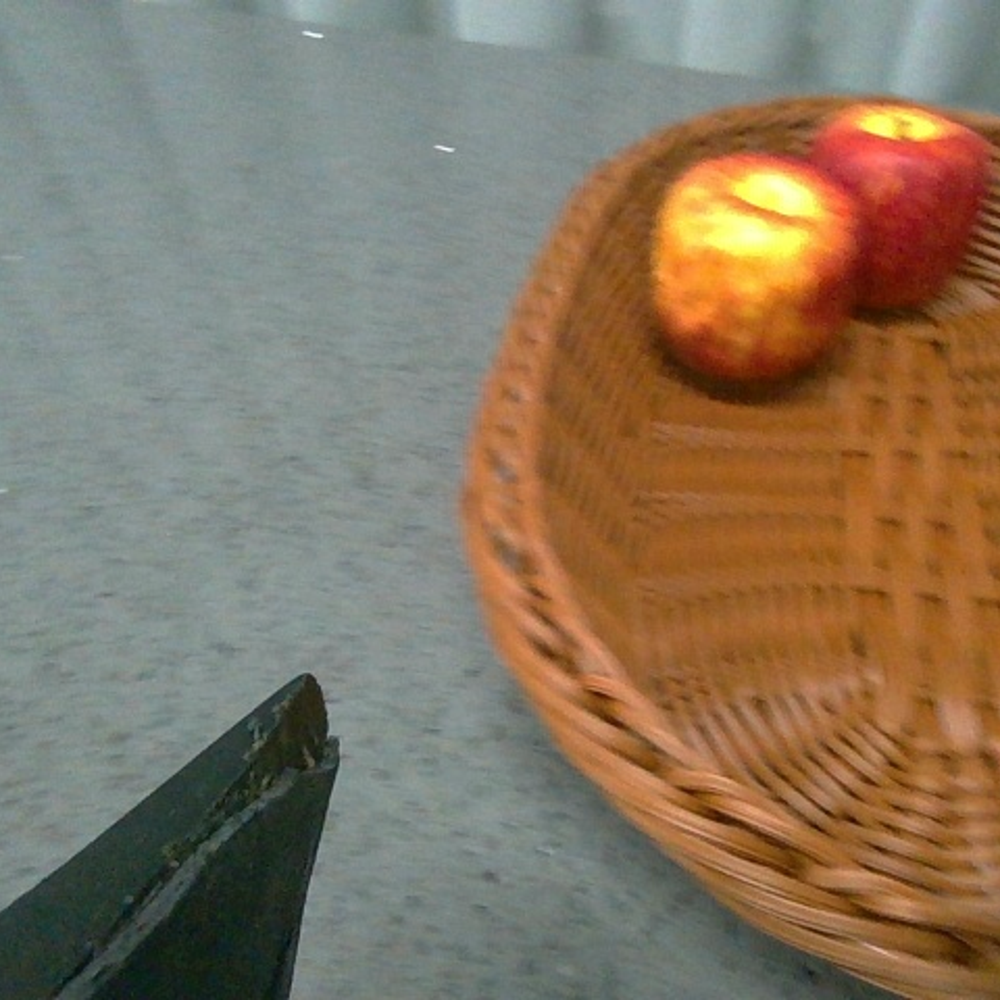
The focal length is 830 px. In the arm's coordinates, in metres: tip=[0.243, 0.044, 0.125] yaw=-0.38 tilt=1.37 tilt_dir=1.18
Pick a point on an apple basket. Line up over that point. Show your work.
Apple basket: at (776, 613)
Going straight down, the gripper lands at: (602, 993)
Gap right in the picture ≈ 0.048 m
Gap up in the picture ≈ 0.090 m
Picture right, in the arm's axes = (cos(yaw), sin(yaw)) = (cos(-0.38), sin(-0.38)) = (0.929, -0.371)
Picture up, in the arm's axes = (-sin(yaw), cos(yaw)) = (0.371, 0.929)
Move = gap right × picture right + gap up × picture up = 0.048 × (0.929, -0.371) + 0.090 × (0.371, 0.929) = (0.078, 0.066) m
Target = tip + move = (0.243, 0.044) + (0.078, 0.066) = (0.321, 0.110) m
Distance to move = √(0.078² + 0.066²) = 0.102 m
Lined up already (within 0.02 m)? 0.102 ≥ 0.02, so no
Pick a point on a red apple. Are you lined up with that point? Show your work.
Red apple: at (913, 167)
Going straight down, the gripper lands at: (602, 993)
Gap right in the picture ≈ 0.105 m
Gap up in the picture ≈ 0.230 m
Picture right, in the arm's axes = (cos(yaw), sin(yaw)) = (cos(-0.38), sin(-0.38)) = (0.929, -0.371)
Picture up, in the arm's axes = (-sin(yaw), cos(yaw)) = (0.371, 0.929)
Move = gap right × picture right + gap up × picture up = 0.105 × (0.929, -0.371) + 0.230 × (0.371, 0.929) = (0.183, 0.175) m
Target = tip + move = (0.243, 0.044) + (0.183, 0.175) = (0.426, 0.219) m
Distance to move = √(0.183² + 0.175²) = 0.253 m
Lined up (within 0.02 m)? 0.253 ≥ 0.02, so no
